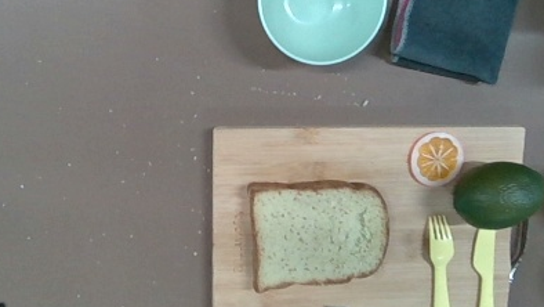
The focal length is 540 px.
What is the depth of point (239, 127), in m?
0.556
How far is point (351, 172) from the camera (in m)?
0.557
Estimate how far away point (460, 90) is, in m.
0.562
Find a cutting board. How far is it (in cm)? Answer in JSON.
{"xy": [390, 303], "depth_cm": 58.3}
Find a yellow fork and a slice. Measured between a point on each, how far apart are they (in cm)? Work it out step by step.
Yellow fork: pixel (439, 230), depth ≈ 56.3 cm
Slice: pixel (319, 233), depth ≈ 54.7 cm
Offset in the image plane ≈ 13.1 cm
Depth offset = 56.3 - 54.7 = 1.6 cm
Distance = √(offset in the image plane² + depth offset²) = √(13.1² + 1.6²) = 13.2 cm
